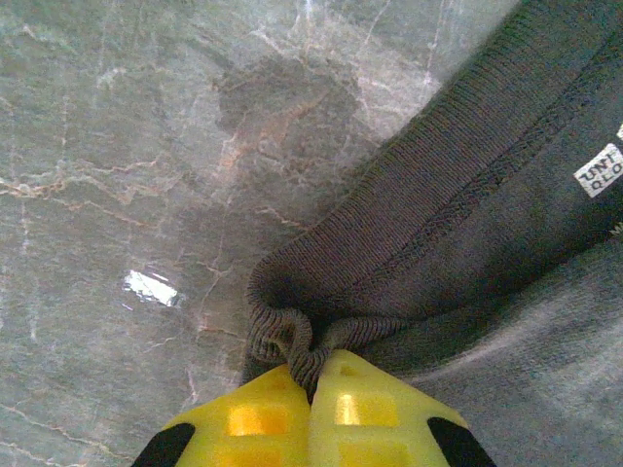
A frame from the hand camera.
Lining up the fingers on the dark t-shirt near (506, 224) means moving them 0.044 m right and 0.037 m up.
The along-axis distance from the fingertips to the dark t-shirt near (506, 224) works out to 0.009 m.
